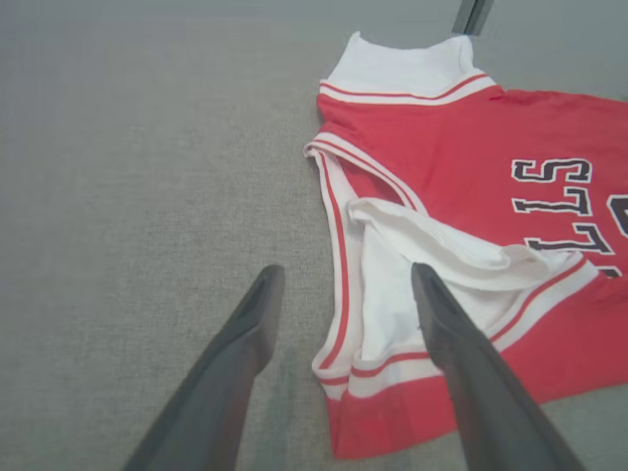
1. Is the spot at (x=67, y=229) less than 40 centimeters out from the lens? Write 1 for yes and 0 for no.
1
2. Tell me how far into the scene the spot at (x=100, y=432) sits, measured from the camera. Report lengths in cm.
around 13.8 centimeters
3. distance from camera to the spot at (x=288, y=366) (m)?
around 0.153 meters
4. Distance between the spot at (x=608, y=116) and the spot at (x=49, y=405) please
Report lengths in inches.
around 17.7 inches
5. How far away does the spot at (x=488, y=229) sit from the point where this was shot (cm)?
around 19.1 centimeters
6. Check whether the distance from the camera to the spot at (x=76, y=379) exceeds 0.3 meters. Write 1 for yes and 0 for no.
0
